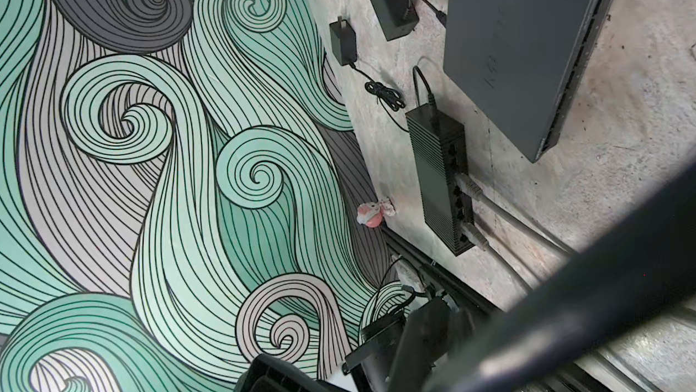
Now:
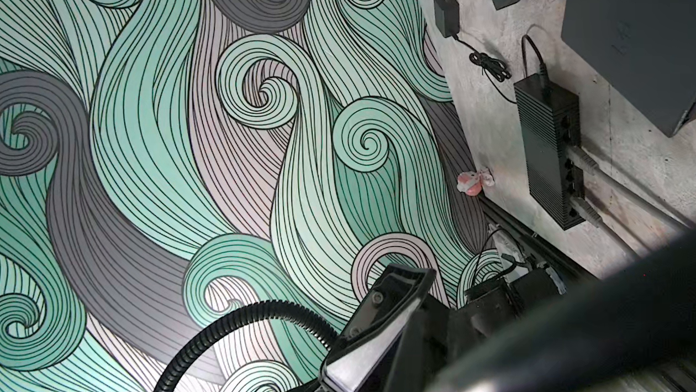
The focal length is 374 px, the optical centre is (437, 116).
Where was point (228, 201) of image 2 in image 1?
[73, 254]
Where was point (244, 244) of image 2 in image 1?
[93, 305]
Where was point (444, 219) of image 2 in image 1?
[345, 254]
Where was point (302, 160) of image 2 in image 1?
[177, 198]
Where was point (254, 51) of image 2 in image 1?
[116, 74]
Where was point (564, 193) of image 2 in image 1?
[454, 219]
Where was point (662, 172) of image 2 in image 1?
[533, 195]
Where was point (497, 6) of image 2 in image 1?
[388, 37]
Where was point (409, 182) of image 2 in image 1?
[305, 216]
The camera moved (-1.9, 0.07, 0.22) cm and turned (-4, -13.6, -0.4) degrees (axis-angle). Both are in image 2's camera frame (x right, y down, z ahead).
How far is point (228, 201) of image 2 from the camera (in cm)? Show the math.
Same point in image 1: (73, 254)
Lens distortion: small, but non-square pixels can throw off triangulation
Estimated depth ≈ 71.1 cm
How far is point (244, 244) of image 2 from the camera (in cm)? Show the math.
Same point in image 1: (93, 305)
Lens distortion: small, but non-square pixels can throw off triangulation
Estimated depth ≈ 72.2 cm
